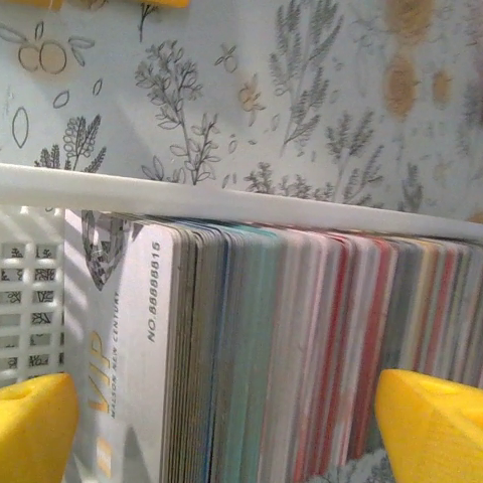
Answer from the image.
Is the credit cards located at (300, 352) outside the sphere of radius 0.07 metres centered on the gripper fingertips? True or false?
false

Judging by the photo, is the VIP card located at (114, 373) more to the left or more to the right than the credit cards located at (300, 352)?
left

